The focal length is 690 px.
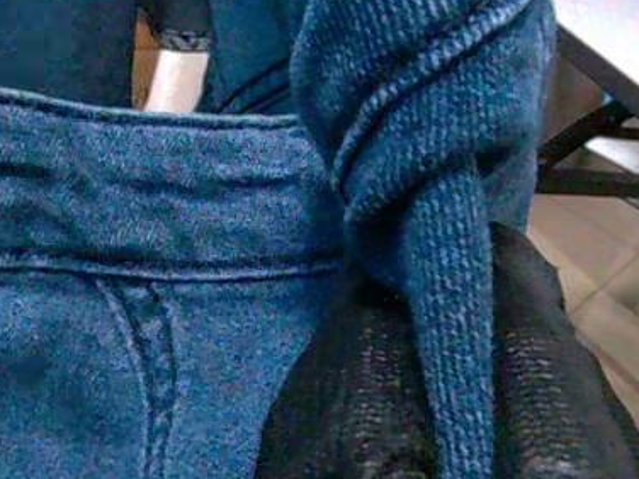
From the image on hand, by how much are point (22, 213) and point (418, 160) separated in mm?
71

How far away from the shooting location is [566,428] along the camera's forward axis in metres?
0.058

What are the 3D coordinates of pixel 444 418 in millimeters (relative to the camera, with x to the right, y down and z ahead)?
(11, 16, 62)

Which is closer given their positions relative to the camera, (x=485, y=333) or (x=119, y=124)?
(x=485, y=333)

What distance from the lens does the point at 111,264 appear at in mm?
113

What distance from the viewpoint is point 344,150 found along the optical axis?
0.073 metres

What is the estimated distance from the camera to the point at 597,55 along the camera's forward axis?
1.523 feet

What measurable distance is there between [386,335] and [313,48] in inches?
1.23

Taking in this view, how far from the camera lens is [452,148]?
0.215 ft

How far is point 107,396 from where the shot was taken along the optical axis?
0.359 feet

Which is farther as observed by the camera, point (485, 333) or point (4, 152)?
point (4, 152)

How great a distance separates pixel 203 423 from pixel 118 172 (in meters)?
0.041

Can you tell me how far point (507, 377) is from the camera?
6.2 centimetres

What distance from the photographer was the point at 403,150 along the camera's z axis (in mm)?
67

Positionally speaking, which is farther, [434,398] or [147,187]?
[147,187]

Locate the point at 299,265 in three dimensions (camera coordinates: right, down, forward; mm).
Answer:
(-3, 4, 114)

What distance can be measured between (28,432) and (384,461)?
0.071m

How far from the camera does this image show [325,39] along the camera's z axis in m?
0.071

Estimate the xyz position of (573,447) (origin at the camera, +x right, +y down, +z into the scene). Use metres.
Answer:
(0.021, 0.017, 0.057)

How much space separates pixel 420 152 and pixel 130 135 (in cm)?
5.9
